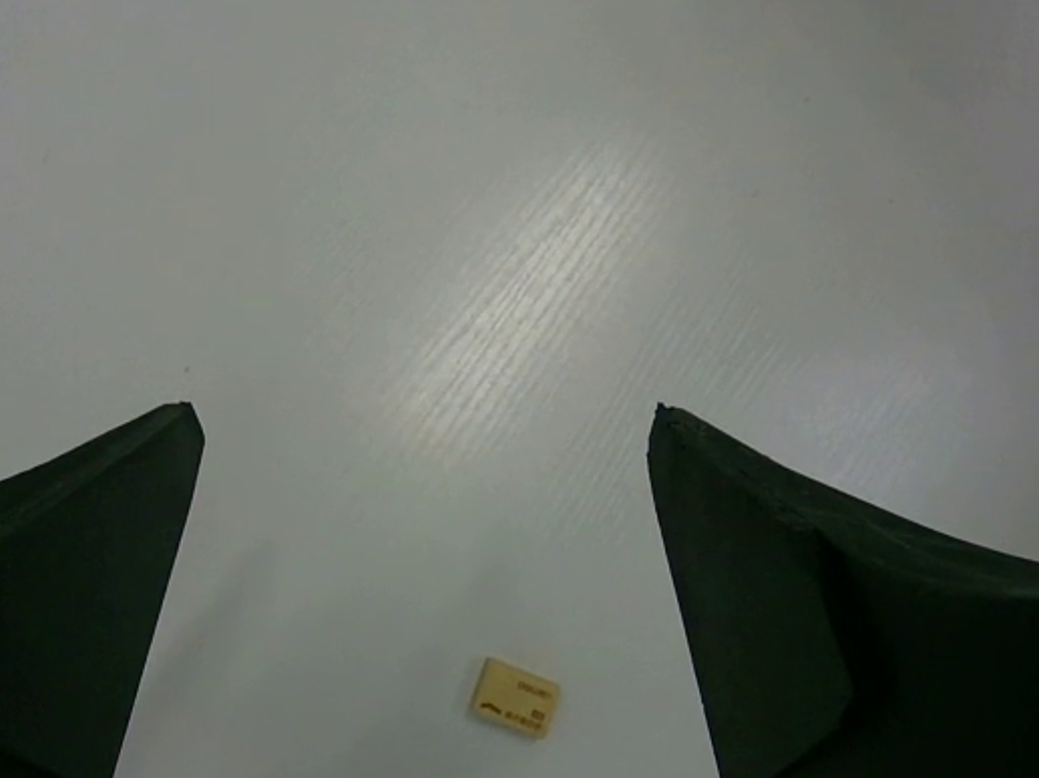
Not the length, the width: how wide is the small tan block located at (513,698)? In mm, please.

About 23 mm

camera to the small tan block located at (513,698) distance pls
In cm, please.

About 32.6 cm

